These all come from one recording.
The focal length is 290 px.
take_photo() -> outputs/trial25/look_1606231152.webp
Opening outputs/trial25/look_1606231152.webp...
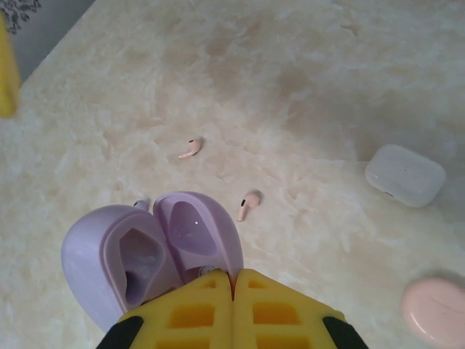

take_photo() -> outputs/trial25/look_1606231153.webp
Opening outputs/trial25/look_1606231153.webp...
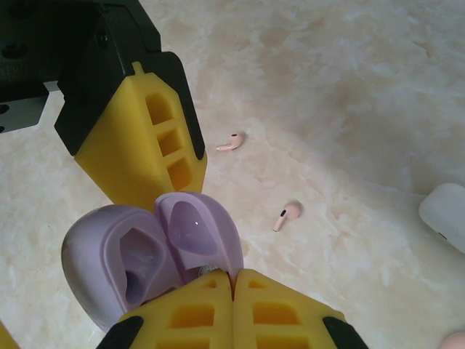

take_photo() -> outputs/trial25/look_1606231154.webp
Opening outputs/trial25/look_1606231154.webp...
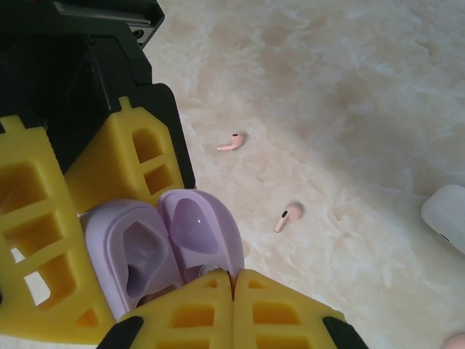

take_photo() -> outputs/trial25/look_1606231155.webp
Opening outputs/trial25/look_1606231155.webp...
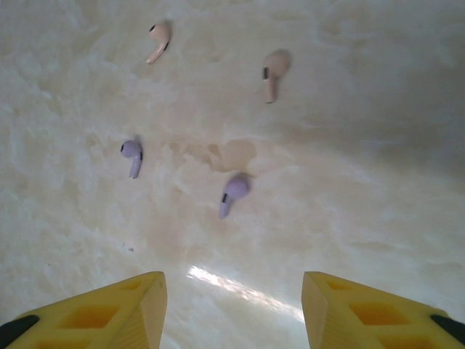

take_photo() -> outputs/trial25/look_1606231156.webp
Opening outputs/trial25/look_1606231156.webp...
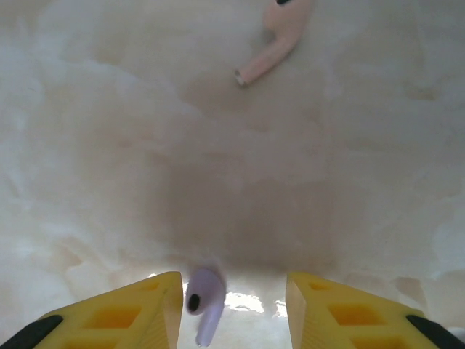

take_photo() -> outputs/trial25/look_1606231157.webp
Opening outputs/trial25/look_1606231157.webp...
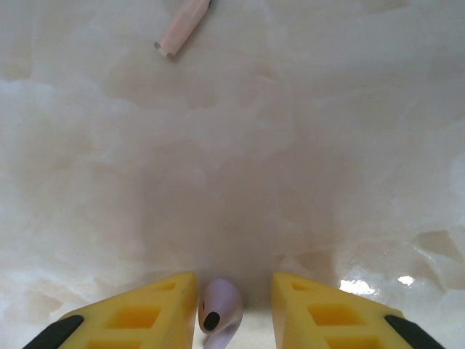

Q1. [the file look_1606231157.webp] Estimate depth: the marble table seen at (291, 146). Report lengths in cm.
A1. 8.4 cm.

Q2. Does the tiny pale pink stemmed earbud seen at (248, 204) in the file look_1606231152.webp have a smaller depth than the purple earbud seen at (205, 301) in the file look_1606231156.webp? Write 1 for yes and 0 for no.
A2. 0

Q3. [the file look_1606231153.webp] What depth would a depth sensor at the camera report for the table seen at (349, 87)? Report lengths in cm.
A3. 32.6 cm.

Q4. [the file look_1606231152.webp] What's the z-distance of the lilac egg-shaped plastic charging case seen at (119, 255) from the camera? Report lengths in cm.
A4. 7.2 cm.

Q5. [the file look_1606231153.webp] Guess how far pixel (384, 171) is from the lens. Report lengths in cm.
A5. 28.3 cm.

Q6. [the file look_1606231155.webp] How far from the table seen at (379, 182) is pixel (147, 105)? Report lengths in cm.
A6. 19.2 cm.

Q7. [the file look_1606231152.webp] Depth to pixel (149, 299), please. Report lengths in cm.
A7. 7.7 cm.

